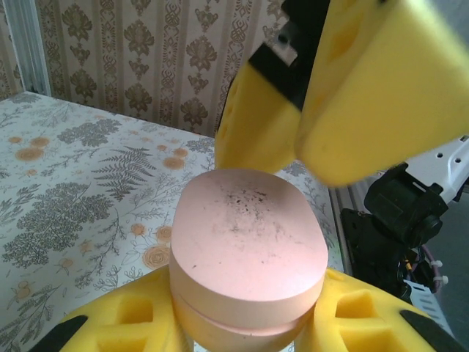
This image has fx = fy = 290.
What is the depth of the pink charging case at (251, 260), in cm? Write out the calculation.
Real span ≈ 3.5 cm
Opposite edges: (169, 260), (327, 260)
Span in the image = 327 - 169 = 158 px
Depth = focal length * real span / span in the image = 290 * 3.5 / 158 = 6.4 cm
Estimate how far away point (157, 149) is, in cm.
56.6
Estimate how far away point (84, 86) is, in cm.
70.3
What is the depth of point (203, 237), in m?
0.065
